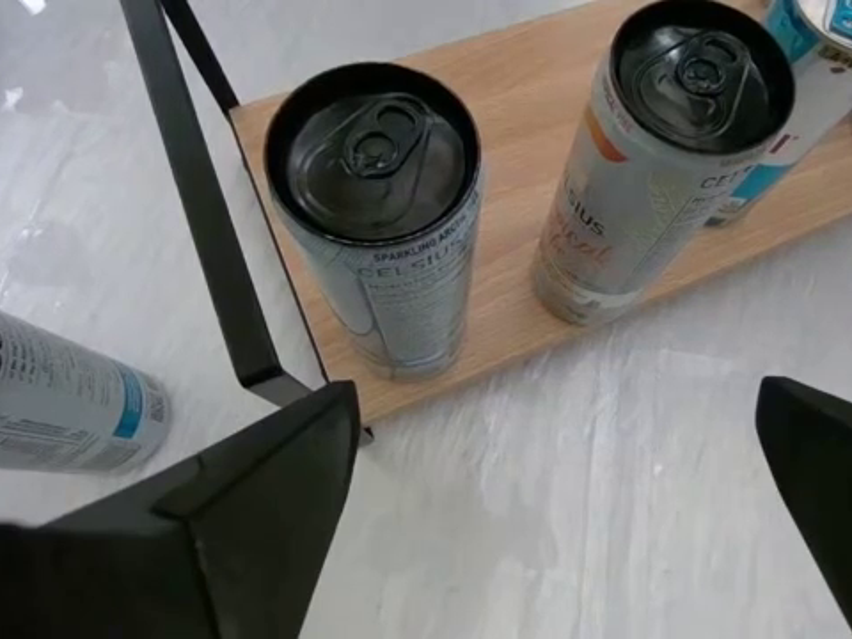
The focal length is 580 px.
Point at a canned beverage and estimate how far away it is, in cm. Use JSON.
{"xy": [373, 158], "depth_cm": 14.6}
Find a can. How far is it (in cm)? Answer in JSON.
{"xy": [47, 407], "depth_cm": 21.4}
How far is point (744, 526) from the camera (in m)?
0.32
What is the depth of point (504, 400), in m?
0.33
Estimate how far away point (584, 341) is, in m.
0.35
